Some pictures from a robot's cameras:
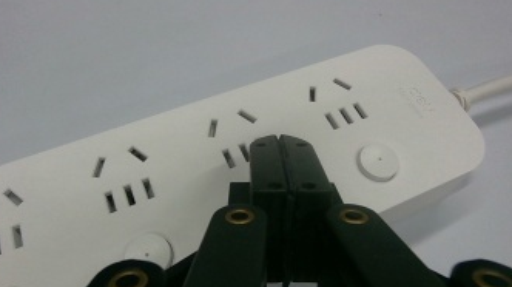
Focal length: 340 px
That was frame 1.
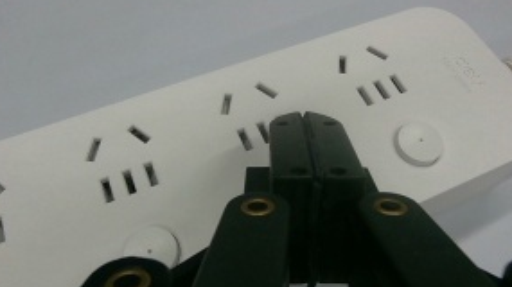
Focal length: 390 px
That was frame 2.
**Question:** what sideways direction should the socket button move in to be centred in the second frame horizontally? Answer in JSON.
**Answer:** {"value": "left"}

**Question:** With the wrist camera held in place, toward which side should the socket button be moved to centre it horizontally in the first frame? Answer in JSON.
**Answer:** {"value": "left"}

